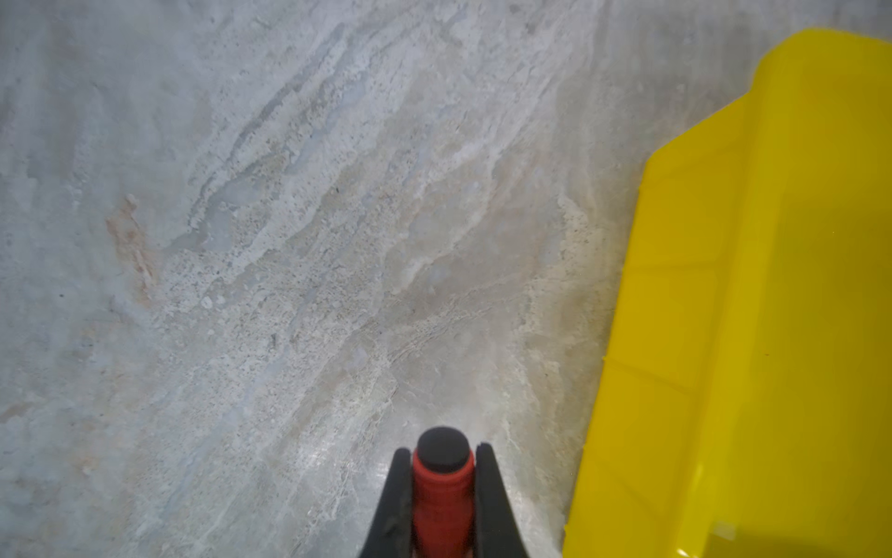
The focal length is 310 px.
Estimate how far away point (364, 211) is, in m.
0.171
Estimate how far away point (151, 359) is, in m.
0.168
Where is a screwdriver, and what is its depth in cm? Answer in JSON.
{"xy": [442, 493], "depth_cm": 7.3}
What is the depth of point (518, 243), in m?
0.173
